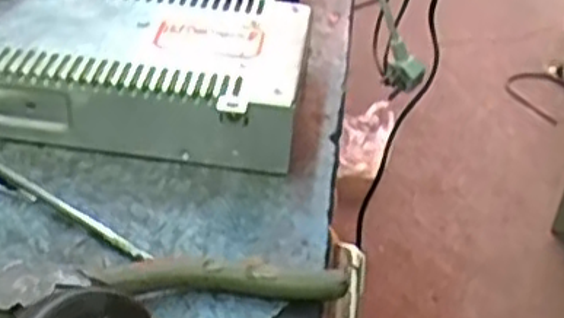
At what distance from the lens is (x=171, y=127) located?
486 mm

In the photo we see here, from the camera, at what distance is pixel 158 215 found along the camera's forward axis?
1.526 feet

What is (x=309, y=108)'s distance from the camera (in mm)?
557

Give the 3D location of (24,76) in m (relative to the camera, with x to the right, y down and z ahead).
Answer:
(-0.142, -0.045, 0.478)

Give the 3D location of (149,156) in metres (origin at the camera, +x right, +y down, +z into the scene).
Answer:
(-0.077, -0.001, 0.501)

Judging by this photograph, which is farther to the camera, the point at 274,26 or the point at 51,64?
the point at 274,26

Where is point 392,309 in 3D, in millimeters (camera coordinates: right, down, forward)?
(189, 258, 1480)

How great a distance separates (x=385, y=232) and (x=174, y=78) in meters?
1.19

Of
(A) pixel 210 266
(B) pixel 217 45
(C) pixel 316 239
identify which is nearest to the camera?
(A) pixel 210 266

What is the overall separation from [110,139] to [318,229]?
13.3 centimetres

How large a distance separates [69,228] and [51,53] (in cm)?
10.4

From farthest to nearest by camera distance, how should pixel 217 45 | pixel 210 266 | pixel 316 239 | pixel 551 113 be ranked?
pixel 551 113 → pixel 217 45 → pixel 316 239 → pixel 210 266

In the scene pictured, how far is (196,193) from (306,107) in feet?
0.38

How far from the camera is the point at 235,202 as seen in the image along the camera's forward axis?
0.47 metres

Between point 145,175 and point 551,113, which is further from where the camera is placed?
point 551,113

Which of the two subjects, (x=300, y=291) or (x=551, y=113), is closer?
(x=300, y=291)

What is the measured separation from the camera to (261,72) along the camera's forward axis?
1.606 feet

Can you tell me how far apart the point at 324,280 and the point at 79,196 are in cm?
14.8

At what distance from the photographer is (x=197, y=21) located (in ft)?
1.75

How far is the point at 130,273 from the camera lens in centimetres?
40.2

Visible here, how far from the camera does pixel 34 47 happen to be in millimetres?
494

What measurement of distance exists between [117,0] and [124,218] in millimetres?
157

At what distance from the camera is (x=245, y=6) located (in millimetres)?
554
